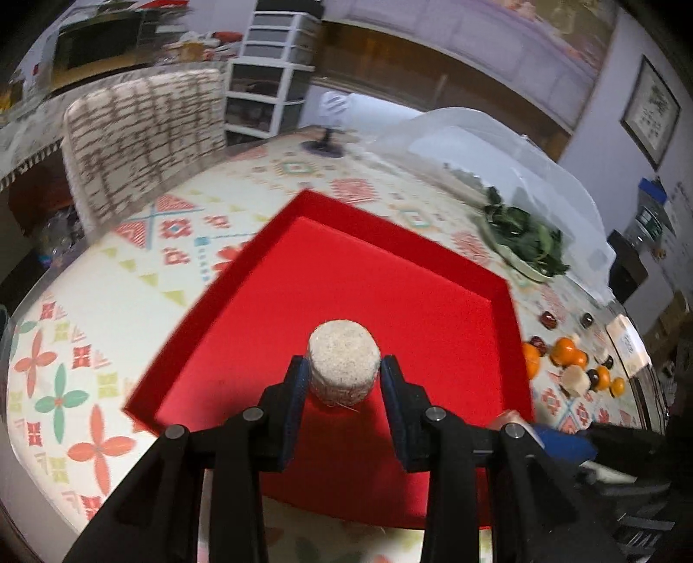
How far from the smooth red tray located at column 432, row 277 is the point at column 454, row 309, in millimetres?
I get 41mm.
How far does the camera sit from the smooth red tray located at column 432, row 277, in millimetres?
260mm, roughly.
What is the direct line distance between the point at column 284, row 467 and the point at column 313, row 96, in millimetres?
About 1655mm apart.
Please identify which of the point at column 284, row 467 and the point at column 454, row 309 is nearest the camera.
The point at column 284, row 467 is the nearer one.
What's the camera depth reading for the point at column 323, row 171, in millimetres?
365mm.
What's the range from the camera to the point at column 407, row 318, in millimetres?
Its depth is about 213mm.
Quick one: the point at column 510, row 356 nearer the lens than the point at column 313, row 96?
yes
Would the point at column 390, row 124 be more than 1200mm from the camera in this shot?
no
